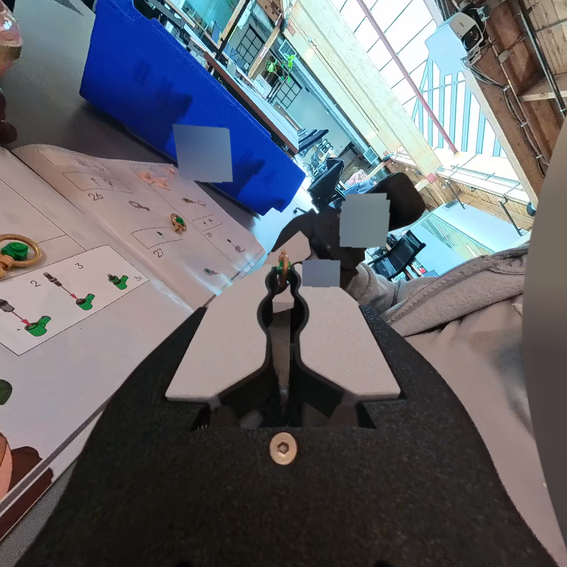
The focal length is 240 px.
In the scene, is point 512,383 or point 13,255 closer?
point 13,255

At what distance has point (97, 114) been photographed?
0.906 feet

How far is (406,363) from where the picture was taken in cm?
7.2

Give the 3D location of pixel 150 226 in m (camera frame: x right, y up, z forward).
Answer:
(-0.119, 0.051, 0.212)

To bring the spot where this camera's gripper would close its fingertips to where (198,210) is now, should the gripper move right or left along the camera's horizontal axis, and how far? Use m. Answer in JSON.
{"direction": "left", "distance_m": 0.107}

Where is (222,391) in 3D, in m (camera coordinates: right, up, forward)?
(-0.017, -0.029, 0.065)

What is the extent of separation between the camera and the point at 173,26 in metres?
2.845

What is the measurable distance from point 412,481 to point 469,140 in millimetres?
6937

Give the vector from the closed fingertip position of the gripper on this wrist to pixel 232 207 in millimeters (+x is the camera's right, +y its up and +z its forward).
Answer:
(-82, 114, 240)

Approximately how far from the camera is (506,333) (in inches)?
9.49

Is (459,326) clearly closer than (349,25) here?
Yes

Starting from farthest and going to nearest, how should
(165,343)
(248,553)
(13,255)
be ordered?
(13,255) → (165,343) → (248,553)

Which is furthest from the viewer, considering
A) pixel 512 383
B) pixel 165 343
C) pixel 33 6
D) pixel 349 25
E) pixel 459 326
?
pixel 349 25

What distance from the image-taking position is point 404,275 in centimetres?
320.2

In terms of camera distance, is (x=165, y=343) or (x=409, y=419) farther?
(x=165, y=343)

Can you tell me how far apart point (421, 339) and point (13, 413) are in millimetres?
341

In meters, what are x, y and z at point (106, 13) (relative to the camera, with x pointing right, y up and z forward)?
(-0.160, 0.245, 0.216)

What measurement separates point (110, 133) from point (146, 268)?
0.205 metres

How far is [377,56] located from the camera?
4.959 metres

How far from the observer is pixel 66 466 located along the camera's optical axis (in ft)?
0.308

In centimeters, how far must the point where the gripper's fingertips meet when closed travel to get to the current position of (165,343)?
8.1

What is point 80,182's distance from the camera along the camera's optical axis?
0.597ft

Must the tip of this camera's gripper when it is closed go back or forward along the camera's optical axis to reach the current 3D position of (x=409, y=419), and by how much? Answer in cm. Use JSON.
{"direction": "back", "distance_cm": 8.6}

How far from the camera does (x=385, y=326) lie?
8.5cm

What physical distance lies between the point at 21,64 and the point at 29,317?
0.297 m

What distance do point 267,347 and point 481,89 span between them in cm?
475.6
